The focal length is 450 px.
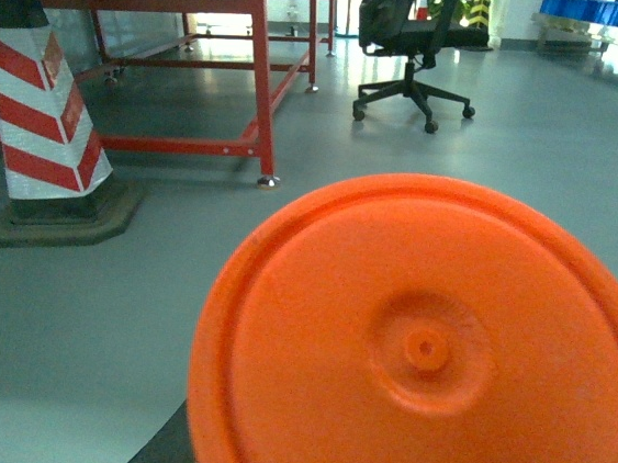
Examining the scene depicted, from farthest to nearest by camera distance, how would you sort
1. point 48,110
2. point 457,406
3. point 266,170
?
1. point 266,170
2. point 48,110
3. point 457,406

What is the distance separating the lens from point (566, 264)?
0.07m

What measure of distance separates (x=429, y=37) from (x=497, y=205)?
6.894 feet

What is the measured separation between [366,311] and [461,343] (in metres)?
0.02

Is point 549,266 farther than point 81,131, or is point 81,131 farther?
point 81,131

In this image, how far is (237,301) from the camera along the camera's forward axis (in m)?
0.07

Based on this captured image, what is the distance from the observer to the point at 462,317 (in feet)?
0.22

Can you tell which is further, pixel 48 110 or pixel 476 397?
pixel 48 110

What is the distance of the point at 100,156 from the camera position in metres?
1.31

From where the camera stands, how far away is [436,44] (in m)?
1.92

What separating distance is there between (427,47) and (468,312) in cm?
212.5

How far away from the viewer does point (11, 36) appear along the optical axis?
1044mm

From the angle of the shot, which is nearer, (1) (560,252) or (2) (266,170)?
(1) (560,252)

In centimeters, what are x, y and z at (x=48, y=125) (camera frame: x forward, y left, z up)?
(113.2, 65.2, 26.7)

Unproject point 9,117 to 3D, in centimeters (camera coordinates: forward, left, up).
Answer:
(111.8, 73.9, 28.1)

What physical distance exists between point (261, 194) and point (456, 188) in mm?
1407

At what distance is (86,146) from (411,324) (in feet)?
4.42

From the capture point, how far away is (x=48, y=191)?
3.925ft

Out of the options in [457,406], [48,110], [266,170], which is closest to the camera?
[457,406]

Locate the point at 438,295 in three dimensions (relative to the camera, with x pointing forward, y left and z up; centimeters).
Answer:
(6.8, -2.0, -1.0)

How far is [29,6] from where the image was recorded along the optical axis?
3.414ft

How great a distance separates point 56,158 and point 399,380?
1303mm

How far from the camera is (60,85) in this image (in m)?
1.14
